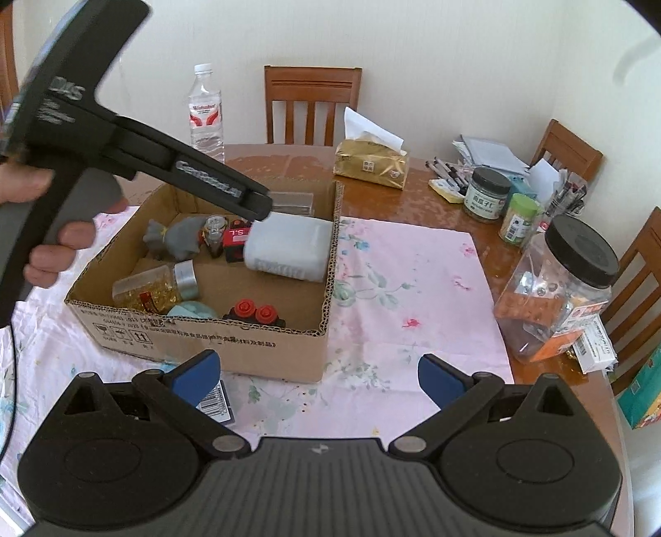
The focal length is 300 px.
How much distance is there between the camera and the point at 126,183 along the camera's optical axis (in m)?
0.53

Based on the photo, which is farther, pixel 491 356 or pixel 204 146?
pixel 204 146

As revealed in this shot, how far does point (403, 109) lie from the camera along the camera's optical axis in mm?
1111

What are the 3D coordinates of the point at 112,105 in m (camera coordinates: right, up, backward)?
(-1.042, 0.898, -1.087)

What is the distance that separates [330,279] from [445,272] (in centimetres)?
19.6

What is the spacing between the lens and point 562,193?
31.7 centimetres

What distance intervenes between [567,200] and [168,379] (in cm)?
47.3

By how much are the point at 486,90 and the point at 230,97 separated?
3.609ft

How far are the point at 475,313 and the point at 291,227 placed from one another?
23.0 cm

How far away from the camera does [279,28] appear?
88.8 centimetres

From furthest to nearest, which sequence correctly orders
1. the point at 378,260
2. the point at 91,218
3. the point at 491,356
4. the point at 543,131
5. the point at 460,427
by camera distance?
the point at 543,131
the point at 378,260
the point at 491,356
the point at 91,218
the point at 460,427

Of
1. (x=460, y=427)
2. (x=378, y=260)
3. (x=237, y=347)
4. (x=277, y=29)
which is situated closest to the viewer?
(x=460, y=427)

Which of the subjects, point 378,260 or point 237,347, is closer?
point 237,347

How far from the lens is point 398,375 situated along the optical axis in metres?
0.27

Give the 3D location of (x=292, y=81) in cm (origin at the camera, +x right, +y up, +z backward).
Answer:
(-10.5, 79.2, -101.3)

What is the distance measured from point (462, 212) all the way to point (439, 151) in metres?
0.93

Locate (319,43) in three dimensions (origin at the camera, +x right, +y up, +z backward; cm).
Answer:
(-0.2, 93.7, -93.3)

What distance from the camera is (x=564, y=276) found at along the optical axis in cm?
21.6

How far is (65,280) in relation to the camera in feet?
1.08

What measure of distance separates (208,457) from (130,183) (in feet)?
2.15

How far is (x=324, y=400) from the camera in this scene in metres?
0.25

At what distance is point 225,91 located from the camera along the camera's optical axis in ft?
3.58

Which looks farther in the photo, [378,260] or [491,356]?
[378,260]
